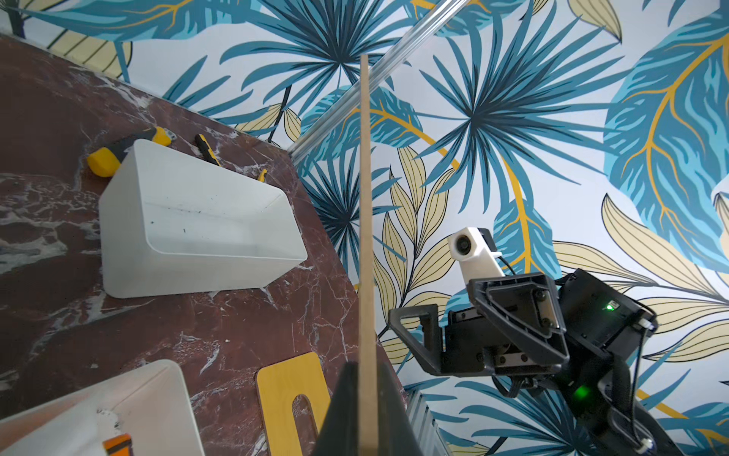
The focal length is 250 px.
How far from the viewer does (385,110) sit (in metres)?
0.713

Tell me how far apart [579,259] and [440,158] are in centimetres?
36.2

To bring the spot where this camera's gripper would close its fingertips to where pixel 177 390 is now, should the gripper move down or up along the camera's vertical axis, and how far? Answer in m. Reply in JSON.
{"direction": "down", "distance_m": 0.062}

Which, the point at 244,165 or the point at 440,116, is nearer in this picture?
the point at 244,165

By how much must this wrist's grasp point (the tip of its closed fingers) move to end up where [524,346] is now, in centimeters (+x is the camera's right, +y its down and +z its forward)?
(11.5, 3.0, 8.8)

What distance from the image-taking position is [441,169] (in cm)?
64.9

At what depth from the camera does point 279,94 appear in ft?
2.044

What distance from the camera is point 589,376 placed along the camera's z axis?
26.3cm

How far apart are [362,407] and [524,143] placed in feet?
2.172

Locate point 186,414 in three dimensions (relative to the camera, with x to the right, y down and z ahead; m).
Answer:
(-0.127, 0.126, 0.183)

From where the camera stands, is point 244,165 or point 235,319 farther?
point 244,165

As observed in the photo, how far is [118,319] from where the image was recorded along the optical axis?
0.830ft

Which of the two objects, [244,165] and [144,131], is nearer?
[144,131]

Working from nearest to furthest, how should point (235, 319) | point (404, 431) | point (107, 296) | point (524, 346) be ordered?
point (404, 431), point (524, 346), point (107, 296), point (235, 319)

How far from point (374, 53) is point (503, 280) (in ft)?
2.203

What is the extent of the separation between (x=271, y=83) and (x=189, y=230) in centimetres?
38.4

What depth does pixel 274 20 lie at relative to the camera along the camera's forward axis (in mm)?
478

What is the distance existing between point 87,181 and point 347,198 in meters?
0.540

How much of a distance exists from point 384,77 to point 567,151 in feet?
1.567

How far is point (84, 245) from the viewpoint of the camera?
26.0cm

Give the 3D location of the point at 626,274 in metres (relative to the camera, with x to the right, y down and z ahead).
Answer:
(0.517, 0.087, 0.501)

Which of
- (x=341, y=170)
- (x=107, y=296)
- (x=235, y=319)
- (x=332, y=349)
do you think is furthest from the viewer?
(x=341, y=170)

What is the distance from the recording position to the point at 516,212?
0.580m

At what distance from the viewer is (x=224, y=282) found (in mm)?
333

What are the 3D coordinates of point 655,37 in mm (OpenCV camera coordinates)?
(558, -341, 488)

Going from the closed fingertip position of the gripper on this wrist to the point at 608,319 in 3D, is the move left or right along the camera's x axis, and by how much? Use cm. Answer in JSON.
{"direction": "right", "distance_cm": 23.4}

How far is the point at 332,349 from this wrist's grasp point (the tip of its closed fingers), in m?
0.426
